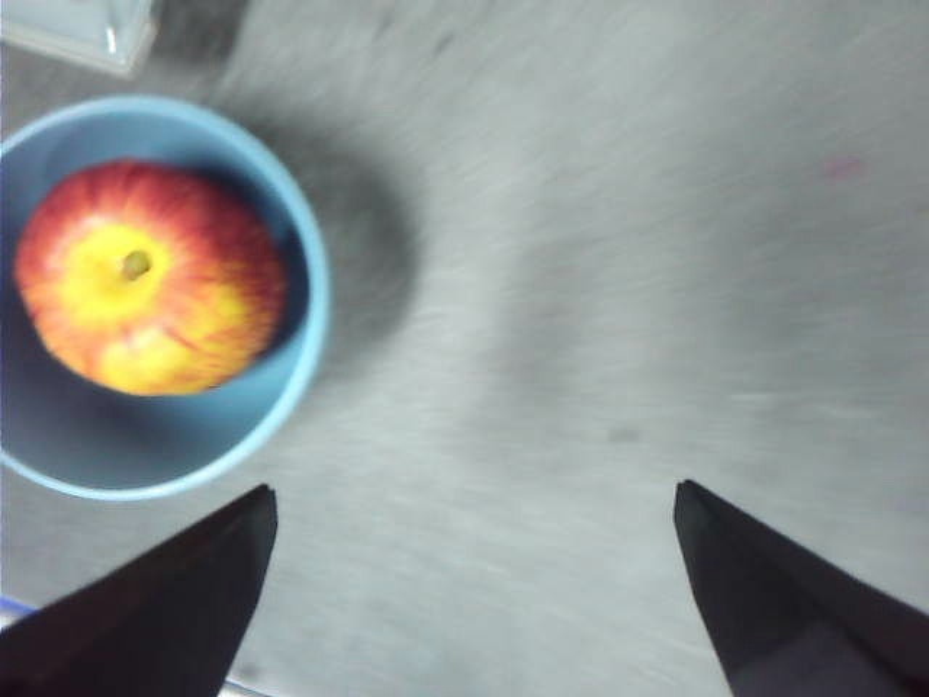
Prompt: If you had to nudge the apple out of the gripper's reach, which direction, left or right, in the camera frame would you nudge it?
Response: left

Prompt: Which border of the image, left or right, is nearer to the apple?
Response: left

